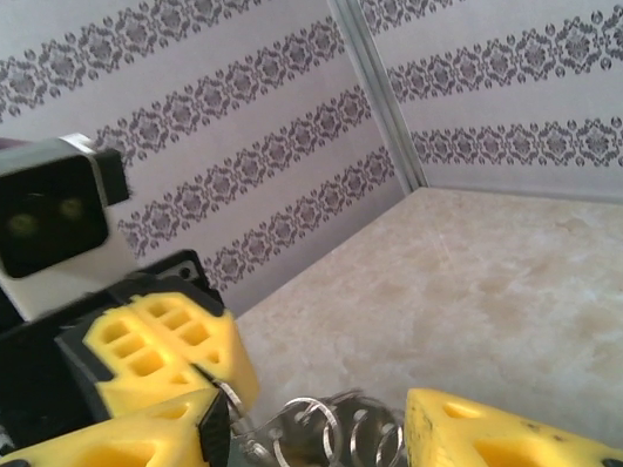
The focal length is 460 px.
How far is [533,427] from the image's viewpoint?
72 millimetres

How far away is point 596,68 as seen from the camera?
0.567m

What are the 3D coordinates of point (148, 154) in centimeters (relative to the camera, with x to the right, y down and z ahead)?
(-26.2, -12.7, 74.3)

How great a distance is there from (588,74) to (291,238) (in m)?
0.538

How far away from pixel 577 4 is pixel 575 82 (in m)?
0.097

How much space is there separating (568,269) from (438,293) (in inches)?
6.16

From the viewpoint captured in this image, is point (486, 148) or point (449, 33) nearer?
point (449, 33)

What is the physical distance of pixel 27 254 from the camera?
6.69 inches

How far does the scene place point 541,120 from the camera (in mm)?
670

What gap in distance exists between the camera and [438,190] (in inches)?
35.04

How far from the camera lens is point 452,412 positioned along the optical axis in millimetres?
80

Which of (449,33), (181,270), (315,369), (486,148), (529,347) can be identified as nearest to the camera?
(181,270)

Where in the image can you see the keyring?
(316, 441)

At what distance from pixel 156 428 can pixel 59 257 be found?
0.131 m

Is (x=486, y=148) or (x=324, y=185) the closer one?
(x=486, y=148)

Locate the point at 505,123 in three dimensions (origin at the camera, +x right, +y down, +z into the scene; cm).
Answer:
(30.6, -17.3, 72.5)

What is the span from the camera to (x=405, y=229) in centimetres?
80.9

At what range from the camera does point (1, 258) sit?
0.165 m
